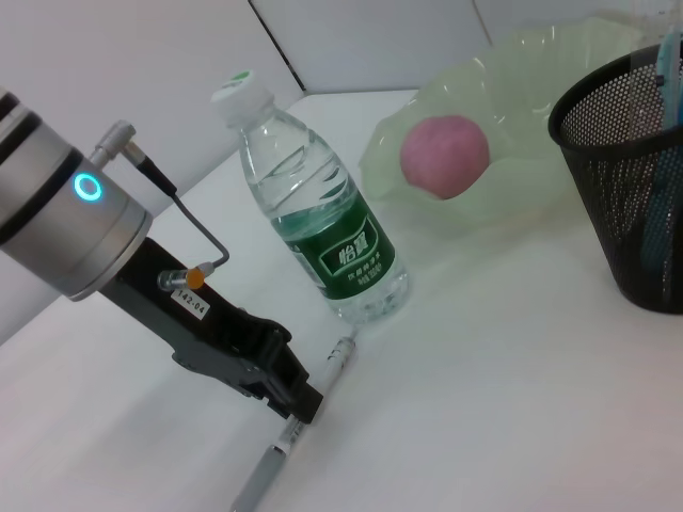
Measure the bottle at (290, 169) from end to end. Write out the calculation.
Actual size ≈ 17.9 cm
Opposite edges: (232, 79), (384, 315)
Size in the image = √((384 − 232)² + (315 − 79)²) = 281 px
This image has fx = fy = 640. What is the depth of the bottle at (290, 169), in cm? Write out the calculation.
Depth = focal length × actual size ÷ size in the image = 640 × 17.9 ÷ 281 = 40.8 cm
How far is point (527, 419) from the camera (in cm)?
31.6
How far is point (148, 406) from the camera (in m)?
0.503
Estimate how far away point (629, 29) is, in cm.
45.6
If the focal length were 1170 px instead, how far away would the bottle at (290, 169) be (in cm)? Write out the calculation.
Depth = focal length × actual size ÷ size in the image = 1170 × 17.9 ÷ 281 = 74.5 cm
